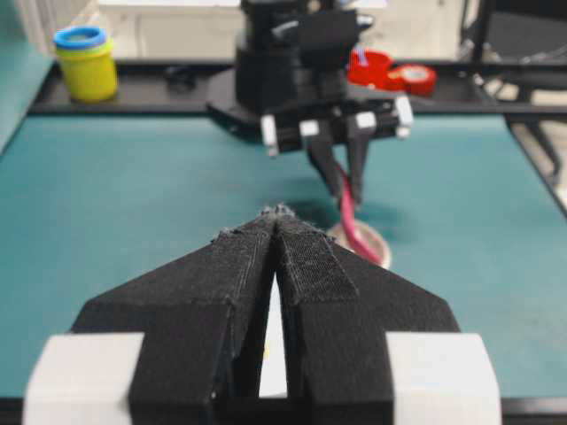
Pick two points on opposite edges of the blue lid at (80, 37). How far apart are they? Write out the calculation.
Actual size ≈ 6.5 cm
Edge pixels: (54, 37), (105, 37)
Apparent size = 105 − 54 = 51 px
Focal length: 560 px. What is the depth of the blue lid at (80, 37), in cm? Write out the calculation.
Distance = focal length × actual size ÷ apparent size = 560 × 6.5 ÷ 51 = 71.4 cm
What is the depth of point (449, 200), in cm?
59.5
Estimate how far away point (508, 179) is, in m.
0.63
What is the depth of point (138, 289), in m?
0.07
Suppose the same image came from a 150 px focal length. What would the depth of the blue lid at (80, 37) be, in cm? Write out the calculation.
Distance = focal length × actual size ÷ apparent size = 150 × 6.5 ÷ 51 = 19.1 cm
